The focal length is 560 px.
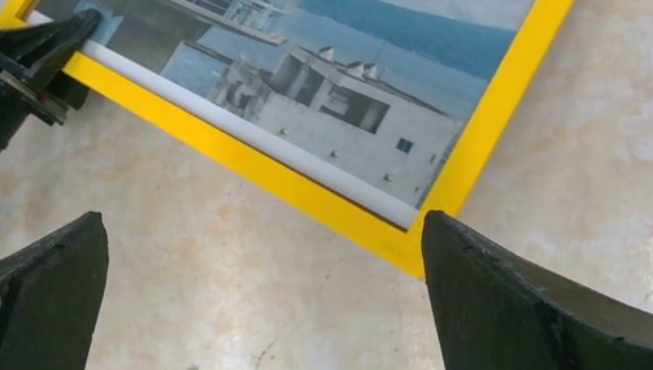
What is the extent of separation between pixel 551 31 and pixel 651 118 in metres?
0.084

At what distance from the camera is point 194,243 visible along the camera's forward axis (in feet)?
1.576

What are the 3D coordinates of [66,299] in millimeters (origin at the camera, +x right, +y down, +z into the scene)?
(-54, 24, 114)

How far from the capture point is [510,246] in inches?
15.72

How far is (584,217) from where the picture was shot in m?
0.385

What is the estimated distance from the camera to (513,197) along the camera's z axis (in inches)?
15.77

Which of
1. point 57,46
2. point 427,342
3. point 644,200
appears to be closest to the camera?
point 644,200

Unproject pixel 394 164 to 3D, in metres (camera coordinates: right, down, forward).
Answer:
(0.046, -0.015, 0.392)

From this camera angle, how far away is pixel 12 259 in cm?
10.2

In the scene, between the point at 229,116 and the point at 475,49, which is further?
the point at 229,116

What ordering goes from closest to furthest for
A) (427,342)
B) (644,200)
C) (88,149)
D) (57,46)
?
(644,200) → (427,342) → (57,46) → (88,149)

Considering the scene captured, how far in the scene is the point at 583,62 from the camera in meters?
0.392

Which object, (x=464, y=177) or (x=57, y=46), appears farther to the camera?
(x=57, y=46)

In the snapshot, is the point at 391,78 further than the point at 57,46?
No

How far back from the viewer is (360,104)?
0.410 meters

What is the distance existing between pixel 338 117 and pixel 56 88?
9.82 inches

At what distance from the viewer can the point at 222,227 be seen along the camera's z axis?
18.57 inches

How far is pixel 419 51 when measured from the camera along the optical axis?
406 mm

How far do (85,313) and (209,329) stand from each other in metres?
0.357

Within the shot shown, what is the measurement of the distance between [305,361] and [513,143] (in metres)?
0.223

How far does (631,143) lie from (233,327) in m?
0.321

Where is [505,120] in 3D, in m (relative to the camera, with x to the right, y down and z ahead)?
(0.117, -0.043, 0.378)

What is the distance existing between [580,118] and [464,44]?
9.2 cm
